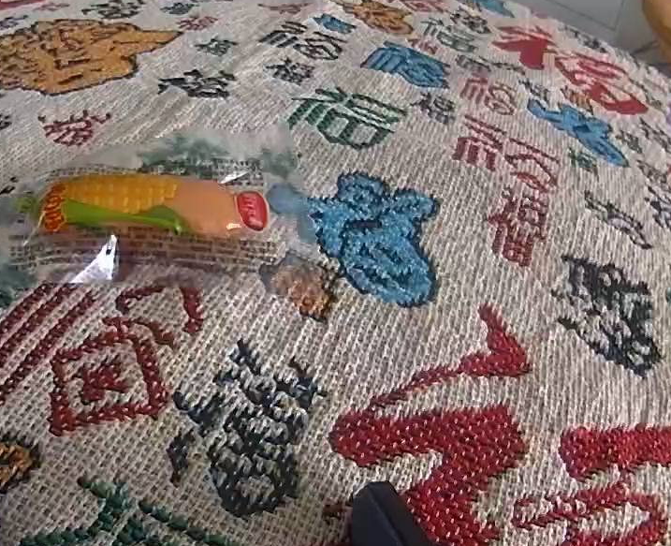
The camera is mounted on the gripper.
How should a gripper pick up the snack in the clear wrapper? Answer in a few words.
Gently, around its middle, without crushing it.

Could you estimate how far the corn sausage snack near (151, 211) is from the camera?
15.2 cm

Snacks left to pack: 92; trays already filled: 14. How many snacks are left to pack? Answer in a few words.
92 snacks

So how far away from us is pixel (121, 243) in this picture?
15.2 cm

What's the straight distance from pixel (610, 514) over to pixel (425, 174)?
13.2 cm

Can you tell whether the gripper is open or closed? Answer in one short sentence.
No, only a dark tip shows at the bottom edge, so it can't be told.

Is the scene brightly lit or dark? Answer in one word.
Bright

